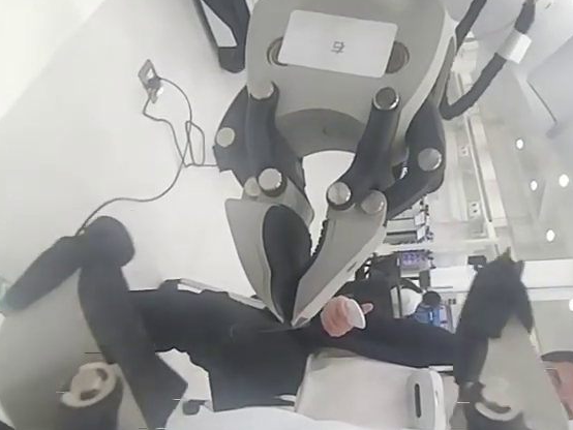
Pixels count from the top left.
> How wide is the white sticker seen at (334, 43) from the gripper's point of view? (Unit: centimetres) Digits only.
2.0
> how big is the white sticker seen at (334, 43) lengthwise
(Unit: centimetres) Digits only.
3.9
